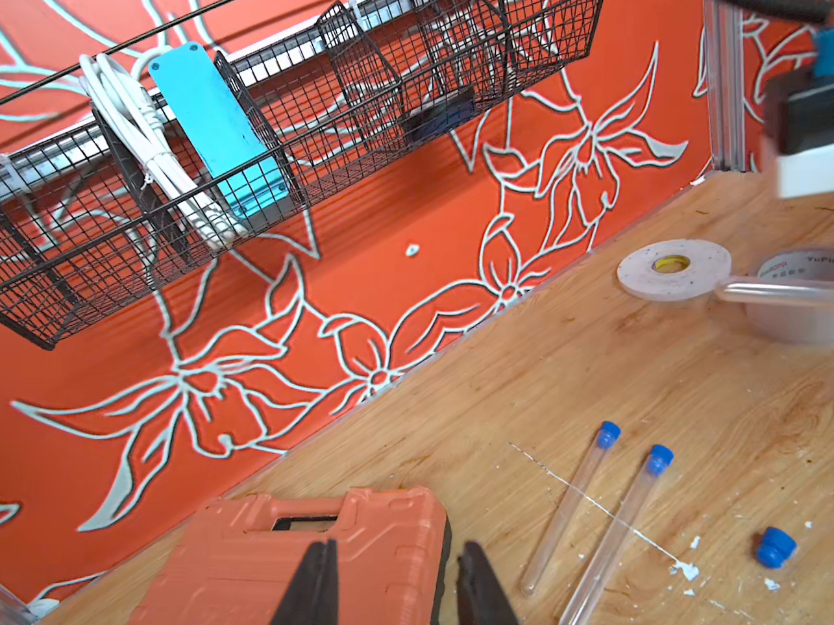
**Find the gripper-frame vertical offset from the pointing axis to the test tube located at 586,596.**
You'd move 0.211 meters down.

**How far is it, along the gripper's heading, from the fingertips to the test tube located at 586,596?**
0.126 meters or so.

